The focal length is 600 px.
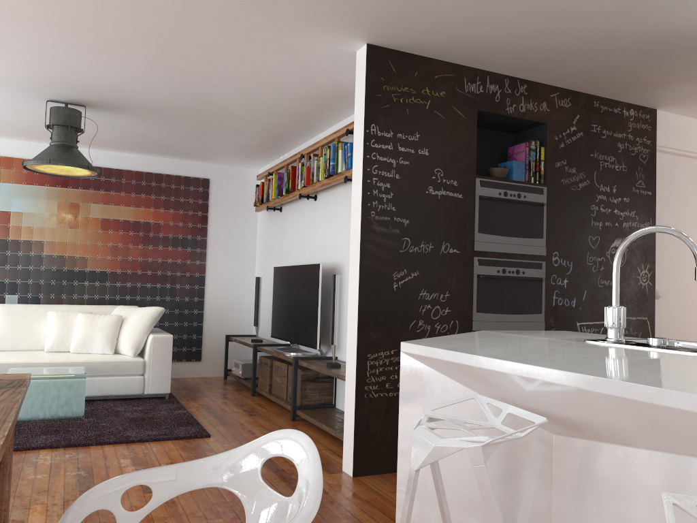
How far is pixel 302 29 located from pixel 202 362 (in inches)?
182

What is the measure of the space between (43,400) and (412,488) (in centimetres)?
385

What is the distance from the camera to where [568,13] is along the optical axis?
3.09 metres

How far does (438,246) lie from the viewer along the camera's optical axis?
12.2ft

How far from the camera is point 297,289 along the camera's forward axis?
539 cm

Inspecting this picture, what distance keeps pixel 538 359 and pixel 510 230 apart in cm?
236

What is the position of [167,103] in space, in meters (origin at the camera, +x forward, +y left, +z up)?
(4.83, 1.45, 1.27)

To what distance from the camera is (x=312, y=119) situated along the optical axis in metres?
5.16

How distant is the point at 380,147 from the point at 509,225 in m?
1.04

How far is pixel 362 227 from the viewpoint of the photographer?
11.4 feet

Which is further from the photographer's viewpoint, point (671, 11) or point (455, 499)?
point (671, 11)

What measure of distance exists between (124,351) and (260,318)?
74.5 inches

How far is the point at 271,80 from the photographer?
13.8 ft

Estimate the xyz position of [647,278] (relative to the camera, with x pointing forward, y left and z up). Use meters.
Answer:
(4.47, -2.22, -0.13)

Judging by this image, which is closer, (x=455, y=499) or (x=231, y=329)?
(x=455, y=499)

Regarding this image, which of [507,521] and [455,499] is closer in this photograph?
[507,521]

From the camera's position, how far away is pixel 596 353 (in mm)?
1785

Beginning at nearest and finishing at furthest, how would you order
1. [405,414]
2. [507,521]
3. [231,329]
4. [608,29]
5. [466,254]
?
[507,521] < [405,414] < [608,29] < [466,254] < [231,329]

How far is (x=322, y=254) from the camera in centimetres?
540

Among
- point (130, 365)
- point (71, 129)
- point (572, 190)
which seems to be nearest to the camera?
point (572, 190)

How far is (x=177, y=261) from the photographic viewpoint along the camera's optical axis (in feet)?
22.7

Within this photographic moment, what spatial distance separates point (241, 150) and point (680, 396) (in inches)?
225

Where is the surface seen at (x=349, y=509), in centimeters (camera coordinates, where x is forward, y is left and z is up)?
(292, 0, -120)
